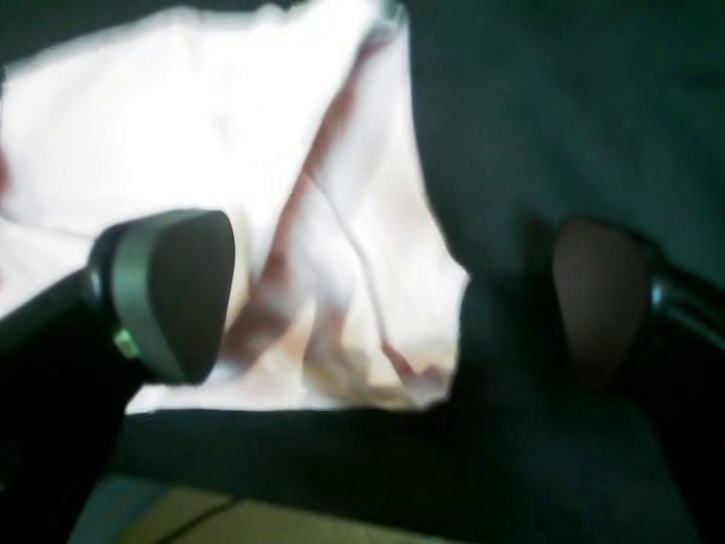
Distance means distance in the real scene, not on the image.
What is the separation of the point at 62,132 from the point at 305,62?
0.435ft

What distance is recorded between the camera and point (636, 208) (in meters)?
0.151

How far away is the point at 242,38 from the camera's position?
0.570ft

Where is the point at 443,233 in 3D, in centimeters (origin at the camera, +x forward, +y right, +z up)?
(17.5, 3.5, 1.7)

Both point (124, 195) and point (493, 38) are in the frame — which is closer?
point (493, 38)

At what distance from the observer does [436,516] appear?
20.7 cm

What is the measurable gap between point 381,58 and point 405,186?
0.169 ft

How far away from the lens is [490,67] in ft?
0.511

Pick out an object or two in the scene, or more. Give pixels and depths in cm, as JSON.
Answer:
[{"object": "black table cloth", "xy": [622, 114], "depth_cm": 14.6}, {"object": "T-shirt", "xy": [192, 136], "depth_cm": 19.1}]

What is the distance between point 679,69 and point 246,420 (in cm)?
24.8

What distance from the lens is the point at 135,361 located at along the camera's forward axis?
0.228ft

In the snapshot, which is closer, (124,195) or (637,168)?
(637,168)

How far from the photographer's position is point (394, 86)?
16.8 centimetres

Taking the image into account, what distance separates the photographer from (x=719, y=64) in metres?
0.135

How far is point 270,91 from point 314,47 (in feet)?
0.082

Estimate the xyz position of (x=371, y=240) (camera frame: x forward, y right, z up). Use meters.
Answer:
(0.184, 0.005, 0.014)

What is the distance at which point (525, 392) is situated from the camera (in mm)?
179
